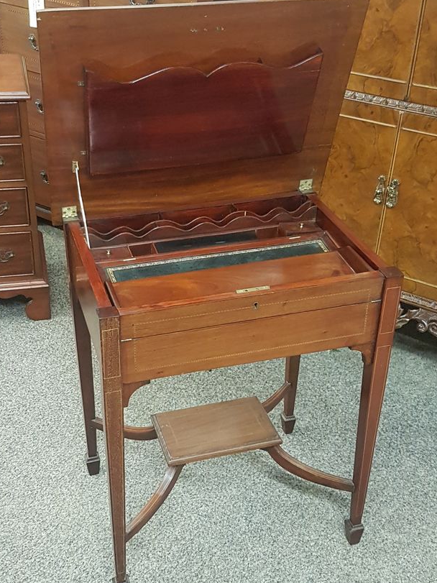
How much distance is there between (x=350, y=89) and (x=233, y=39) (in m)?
1.11

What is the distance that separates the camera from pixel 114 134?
1.71 m

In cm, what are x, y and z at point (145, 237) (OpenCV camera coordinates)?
(-19, -14, 192)

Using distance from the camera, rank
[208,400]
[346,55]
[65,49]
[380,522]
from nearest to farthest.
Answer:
[65,49] < [346,55] < [380,522] < [208,400]

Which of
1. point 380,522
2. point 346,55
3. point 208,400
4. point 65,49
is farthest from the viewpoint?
point 208,400

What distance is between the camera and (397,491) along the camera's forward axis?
2.31 metres

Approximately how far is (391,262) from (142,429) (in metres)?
1.23

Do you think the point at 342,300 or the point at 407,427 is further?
the point at 407,427

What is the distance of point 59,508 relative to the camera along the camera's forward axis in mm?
2185

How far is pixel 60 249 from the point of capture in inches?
141

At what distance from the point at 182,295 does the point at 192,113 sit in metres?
0.45

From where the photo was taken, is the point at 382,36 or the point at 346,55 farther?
the point at 382,36

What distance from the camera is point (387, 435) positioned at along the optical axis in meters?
2.54

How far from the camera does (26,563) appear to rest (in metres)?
2.01

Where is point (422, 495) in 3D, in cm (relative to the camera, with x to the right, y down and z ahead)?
(64, 64, 230)

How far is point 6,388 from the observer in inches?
105

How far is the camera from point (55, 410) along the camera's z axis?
2.56 meters

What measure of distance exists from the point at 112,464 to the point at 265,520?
0.66 metres

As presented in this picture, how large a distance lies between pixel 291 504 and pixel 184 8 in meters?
1.45

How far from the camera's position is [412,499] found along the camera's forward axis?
2.28 metres

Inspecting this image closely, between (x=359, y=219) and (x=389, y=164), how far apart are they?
0.26 m

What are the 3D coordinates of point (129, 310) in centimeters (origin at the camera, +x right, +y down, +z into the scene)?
(-19, 4, 154)

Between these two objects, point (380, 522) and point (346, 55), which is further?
point (380, 522)
